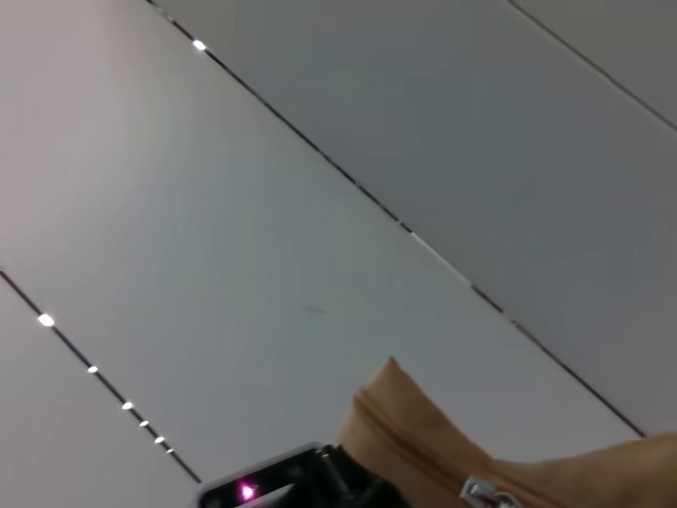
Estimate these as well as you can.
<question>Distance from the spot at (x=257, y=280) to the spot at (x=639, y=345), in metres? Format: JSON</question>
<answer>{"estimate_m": 0.457}</answer>
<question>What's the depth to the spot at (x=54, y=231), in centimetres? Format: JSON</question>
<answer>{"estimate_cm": 82.8}</answer>
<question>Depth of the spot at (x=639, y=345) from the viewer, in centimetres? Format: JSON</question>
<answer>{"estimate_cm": 69.1}</answer>
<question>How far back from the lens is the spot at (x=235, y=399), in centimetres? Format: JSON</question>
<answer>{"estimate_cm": 78.0}</answer>
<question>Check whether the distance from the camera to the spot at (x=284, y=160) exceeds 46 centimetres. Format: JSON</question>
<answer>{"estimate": true}</answer>
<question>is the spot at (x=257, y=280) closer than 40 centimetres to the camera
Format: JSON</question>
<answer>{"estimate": false}</answer>
